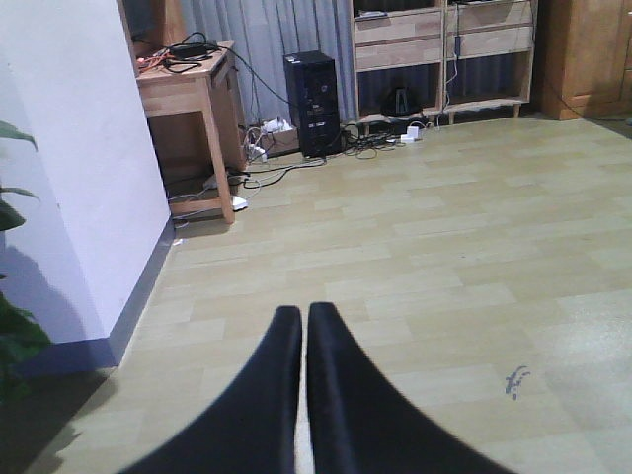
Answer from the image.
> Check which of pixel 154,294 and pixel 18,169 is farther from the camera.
pixel 154,294
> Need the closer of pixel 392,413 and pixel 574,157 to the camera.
pixel 392,413
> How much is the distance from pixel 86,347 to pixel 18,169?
1.9ft
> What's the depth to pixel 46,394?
4.7ft
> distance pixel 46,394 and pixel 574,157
8.6ft
